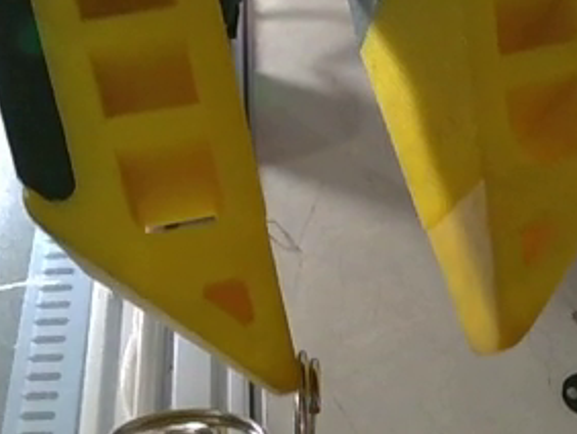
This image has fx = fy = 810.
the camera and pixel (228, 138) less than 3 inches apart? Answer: No
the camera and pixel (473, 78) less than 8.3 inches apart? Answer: Yes
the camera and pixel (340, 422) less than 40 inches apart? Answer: Yes
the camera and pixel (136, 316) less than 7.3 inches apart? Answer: No
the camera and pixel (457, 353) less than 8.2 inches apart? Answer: No
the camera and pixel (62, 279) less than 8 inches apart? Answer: No
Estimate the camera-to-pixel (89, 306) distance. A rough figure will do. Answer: 18 inches
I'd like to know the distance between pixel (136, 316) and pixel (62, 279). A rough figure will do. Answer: 2 inches
